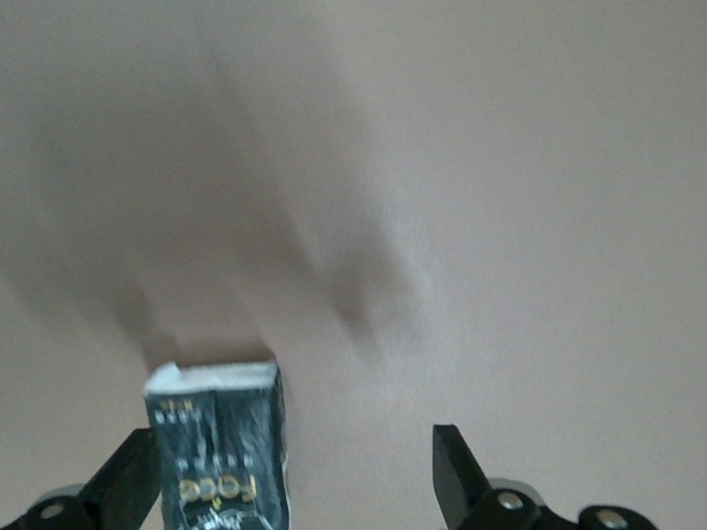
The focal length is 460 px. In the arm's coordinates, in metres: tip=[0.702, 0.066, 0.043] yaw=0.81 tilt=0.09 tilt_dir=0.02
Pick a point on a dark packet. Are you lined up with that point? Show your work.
Dark packet: at (220, 451)
Spot straight below the gripper: (295, 382)
Offset right in the image ≈ -0.029 m
Offset up in the image ≈ -0.014 m
Image right, in the arm's axes = (cos(yaw), sin(yaw)) = (cos(0.81), sin(0.81)) = (0.689, 0.724)
Image up, in the arm's axes = (-sin(yaw), cos(yaw)) = (-0.724, 0.689)
Move = offset right · image right + offset up · image up = -0.029 · (0.689, 0.724) + (-0.014) · (-0.724, 0.689) = (-0.010, -0.031) m
New position = tip + move = (0.702, 0.066) + (-0.010, -0.031) = (0.692, 0.035) m
Distance to move = √((-0.010)² + (-0.031)²) = 0.033 m
Lined up (within 0.02 m)? 0.033 ≥ 0.02, so no
